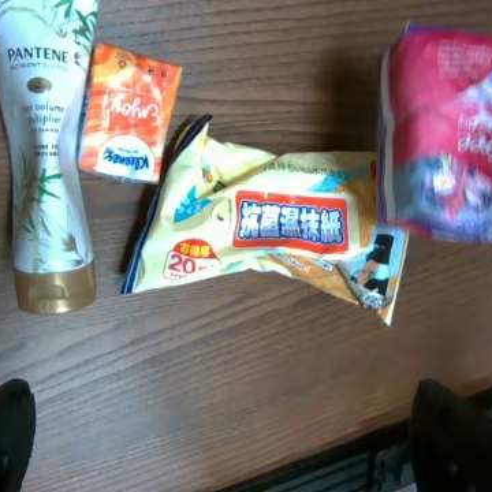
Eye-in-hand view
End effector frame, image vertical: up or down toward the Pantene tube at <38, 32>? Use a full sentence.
As shown by the wrist cam, the gripper reaches the Pantene tube at <38, 32> in aim by moving up.
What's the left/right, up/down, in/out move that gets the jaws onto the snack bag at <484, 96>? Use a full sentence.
Relative to the gripper's fingertips, the snack bag at <484, 96> is positioned 15.9 centimetres to the right, 3.8 centimetres up and 20.2 centimetres forward.
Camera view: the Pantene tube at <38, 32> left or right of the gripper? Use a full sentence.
The side of the gripper that the Pantene tube at <38, 32> is on is the left.
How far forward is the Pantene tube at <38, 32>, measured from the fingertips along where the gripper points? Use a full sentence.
The Pantene tube at <38, 32> lies ahead of the gripper tips, along the gripper axis, by 18.4 centimetres.
